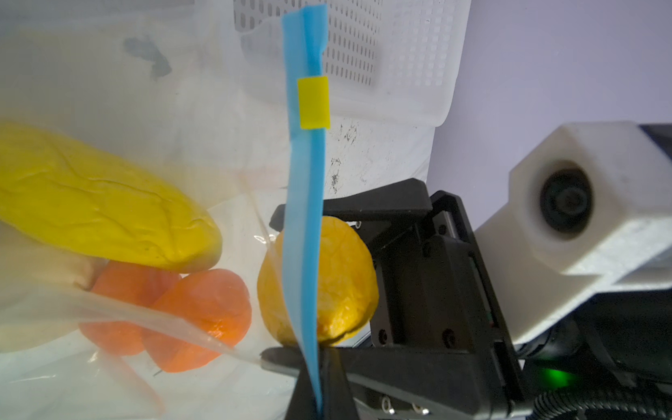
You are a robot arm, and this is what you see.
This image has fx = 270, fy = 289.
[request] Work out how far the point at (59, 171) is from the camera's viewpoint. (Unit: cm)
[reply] 11.9 centimeters.
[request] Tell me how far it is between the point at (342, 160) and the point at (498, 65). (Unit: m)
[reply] 0.450 meters.
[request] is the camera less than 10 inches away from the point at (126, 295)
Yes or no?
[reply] Yes.
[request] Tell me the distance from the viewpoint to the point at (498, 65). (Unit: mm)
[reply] 602 millimeters.
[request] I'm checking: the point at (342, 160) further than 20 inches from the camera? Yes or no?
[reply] No.
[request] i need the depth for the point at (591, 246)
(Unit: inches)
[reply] 3.0 inches.
